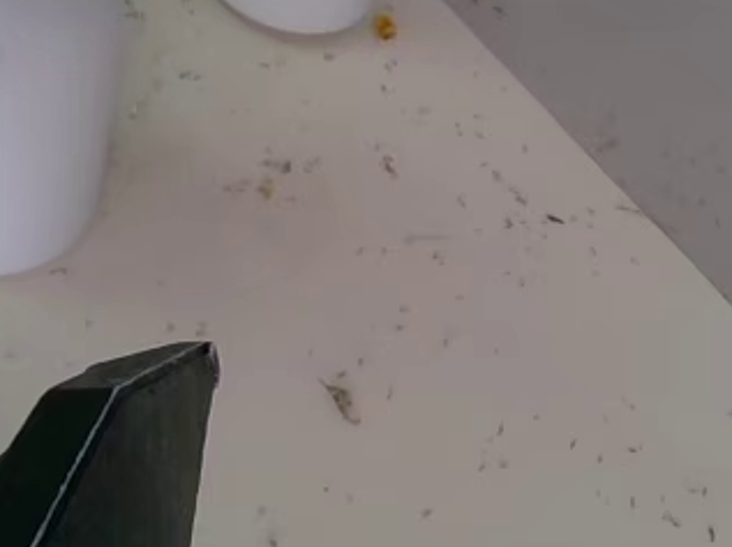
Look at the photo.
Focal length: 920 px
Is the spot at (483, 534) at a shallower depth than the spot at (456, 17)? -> yep
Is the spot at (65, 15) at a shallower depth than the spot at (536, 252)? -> yep
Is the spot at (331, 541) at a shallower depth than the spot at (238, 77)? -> yep
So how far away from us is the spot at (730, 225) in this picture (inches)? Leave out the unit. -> 17.6
